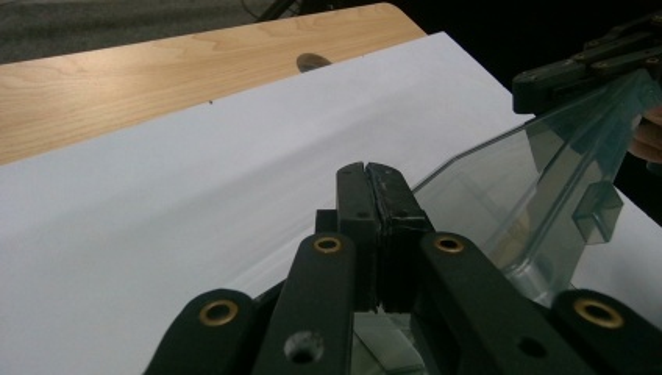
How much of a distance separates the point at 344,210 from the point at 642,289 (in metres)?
0.425

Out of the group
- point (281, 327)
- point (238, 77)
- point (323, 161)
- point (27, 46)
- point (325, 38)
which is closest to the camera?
point (281, 327)

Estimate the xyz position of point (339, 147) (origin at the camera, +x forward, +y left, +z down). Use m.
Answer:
(0.303, -0.007, -0.036)

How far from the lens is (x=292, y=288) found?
0.062m

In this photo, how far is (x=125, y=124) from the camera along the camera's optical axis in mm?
262

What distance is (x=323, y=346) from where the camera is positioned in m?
0.049

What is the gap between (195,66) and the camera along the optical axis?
0.321 metres

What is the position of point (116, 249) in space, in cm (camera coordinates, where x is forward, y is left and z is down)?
(19.4, 12.4, 3.6)

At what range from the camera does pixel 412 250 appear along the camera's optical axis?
0.081 meters

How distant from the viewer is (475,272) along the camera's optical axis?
0.065 m

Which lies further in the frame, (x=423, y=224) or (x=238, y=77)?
(x=238, y=77)

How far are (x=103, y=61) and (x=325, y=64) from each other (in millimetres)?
221

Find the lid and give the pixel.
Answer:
(530, 180)

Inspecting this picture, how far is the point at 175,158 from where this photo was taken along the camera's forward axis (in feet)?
0.782

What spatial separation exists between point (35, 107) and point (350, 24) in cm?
36.9

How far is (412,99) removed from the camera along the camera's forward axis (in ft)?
1.263

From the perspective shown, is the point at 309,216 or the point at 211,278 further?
the point at 309,216

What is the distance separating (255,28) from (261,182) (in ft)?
0.726
